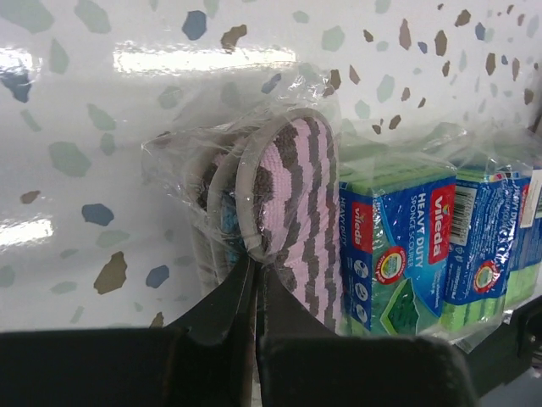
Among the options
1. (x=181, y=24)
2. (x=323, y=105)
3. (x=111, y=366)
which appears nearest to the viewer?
(x=111, y=366)

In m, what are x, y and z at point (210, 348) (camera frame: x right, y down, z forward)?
(-0.009, 0.018, 0.042)

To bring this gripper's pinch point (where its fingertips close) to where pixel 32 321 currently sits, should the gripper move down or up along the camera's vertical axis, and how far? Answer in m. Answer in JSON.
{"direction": "down", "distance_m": 0.037}

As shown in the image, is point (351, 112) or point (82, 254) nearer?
point (82, 254)

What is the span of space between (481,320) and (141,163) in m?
0.267

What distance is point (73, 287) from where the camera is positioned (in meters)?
0.180

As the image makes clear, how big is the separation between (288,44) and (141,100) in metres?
0.094

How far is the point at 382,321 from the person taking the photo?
0.203 metres

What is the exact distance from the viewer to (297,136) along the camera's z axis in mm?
142

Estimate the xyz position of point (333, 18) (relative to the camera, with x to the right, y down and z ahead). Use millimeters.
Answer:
(37, -121, 211)

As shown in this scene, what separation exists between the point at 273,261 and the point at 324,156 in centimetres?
5.6

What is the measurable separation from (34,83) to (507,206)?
0.286 m

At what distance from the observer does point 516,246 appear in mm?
268

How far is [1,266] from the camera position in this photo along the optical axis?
6.37 inches

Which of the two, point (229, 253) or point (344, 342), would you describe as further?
point (229, 253)

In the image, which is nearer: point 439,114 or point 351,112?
point 351,112

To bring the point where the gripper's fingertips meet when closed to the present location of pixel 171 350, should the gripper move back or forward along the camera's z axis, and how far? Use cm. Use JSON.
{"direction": "back", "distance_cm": 11.4}

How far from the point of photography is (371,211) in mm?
179

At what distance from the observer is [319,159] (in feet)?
0.504

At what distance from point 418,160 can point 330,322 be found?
130 mm

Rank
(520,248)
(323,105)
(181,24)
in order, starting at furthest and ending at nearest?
(520,248), (323,105), (181,24)

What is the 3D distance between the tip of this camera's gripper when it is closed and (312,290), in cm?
3.4

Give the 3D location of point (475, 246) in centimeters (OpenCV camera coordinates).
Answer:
(13.6, 2.7, 22.3)

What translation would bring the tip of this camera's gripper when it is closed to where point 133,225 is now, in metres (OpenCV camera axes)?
(-0.073, -0.014, 0.038)

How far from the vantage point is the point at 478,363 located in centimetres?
41.9

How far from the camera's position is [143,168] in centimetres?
18.1

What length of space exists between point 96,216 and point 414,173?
18.4cm
